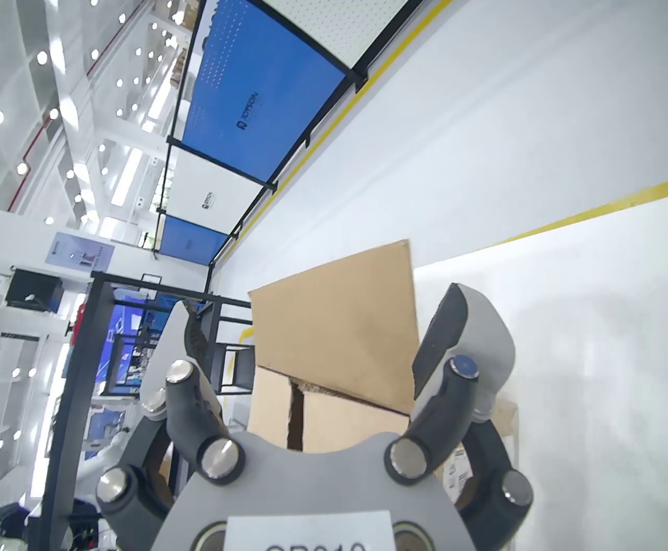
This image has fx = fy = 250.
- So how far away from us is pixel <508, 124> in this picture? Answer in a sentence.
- The z-distance from the camera to pixel <508, 124> is 92.2 centimetres.
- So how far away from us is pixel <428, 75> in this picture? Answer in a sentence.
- The z-distance from the camera to pixel <428, 75> is 135.9 centimetres.
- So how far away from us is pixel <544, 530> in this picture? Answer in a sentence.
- The z-distance from the camera to pixel <544, 530> is 20.0 centimetres.
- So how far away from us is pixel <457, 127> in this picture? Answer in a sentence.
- The z-distance from the camera to pixel <457, 127> is 111.9 centimetres.
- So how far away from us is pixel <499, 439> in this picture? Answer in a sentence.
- The z-distance from the camera to pixel <499, 439> is 7.3 centimetres.
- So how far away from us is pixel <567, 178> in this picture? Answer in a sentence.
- The z-distance from the camera to pixel <567, 178> is 72.3 centimetres.
